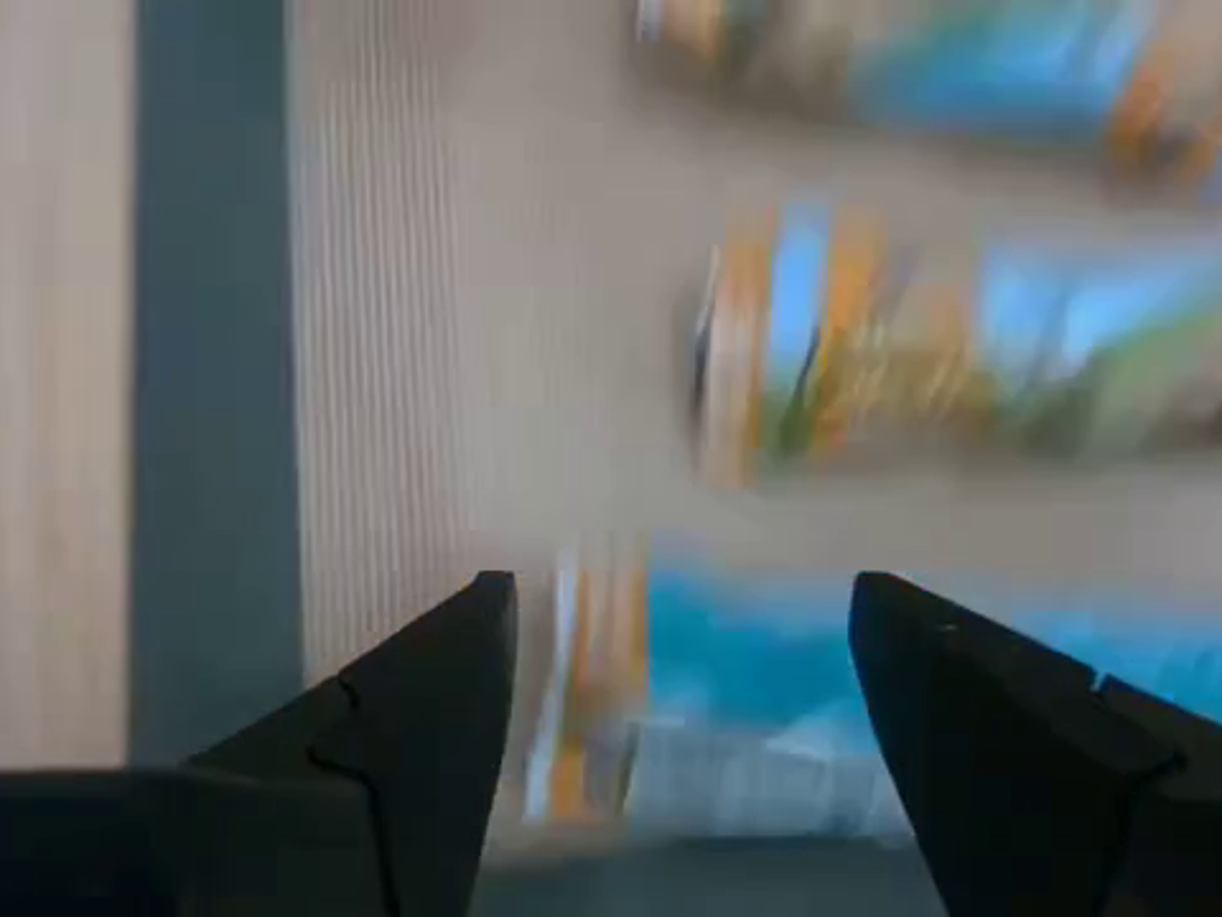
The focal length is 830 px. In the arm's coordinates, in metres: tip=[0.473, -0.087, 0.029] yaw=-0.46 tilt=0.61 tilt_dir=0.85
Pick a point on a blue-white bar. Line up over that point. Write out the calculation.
Blue-white bar: pixel (770, 676)
Going straight down, the gripper lands at: (644, 615)
Offset right in the image ≈ 0.021 m
Offset up in the image ≈ -0.009 m
Image right, in the arm's axes = (cos(yaw), sin(yaw)) = (cos(-0.46), sin(-0.46)) = (0.896, -0.444)
Image up, in the arm's axes = (-sin(yaw), cos(yaw)) = (0.444, 0.896)
Move = offset right · image right + offset up · image up = 0.021 · (0.896, -0.444) + (-0.009) · (0.444, 0.896) = (0.015, -0.017) m
New position = tip + move = (0.473, -0.087) + (0.015, -0.017) = (0.488, -0.104) m
Distance to move = √(0.015² + (-0.017)²) = 0.023 m
Lined up before the move (within 0.02 m)? 0.023 ≥ 0.02, so no
